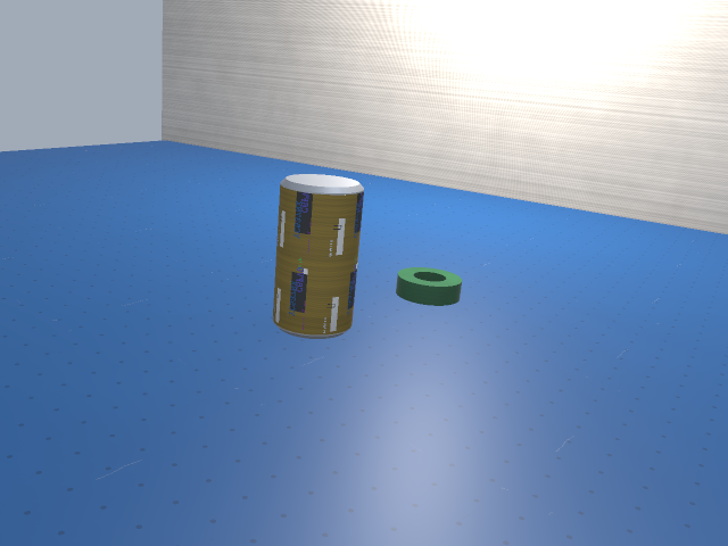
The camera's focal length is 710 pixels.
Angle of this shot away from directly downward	74°
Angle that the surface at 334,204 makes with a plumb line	0°
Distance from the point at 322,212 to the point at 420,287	171 mm
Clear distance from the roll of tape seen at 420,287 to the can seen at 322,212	89 mm
